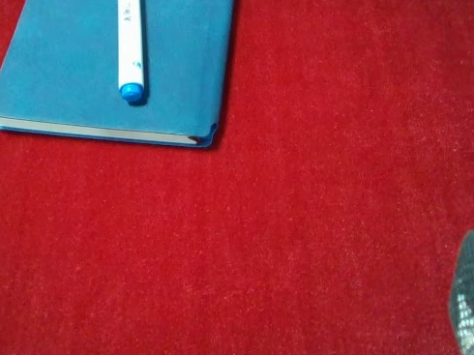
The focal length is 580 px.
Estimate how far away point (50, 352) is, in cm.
31.9
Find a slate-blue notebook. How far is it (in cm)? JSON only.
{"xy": [55, 87], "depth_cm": 39.1}
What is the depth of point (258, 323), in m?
0.324
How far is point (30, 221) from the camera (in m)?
0.359
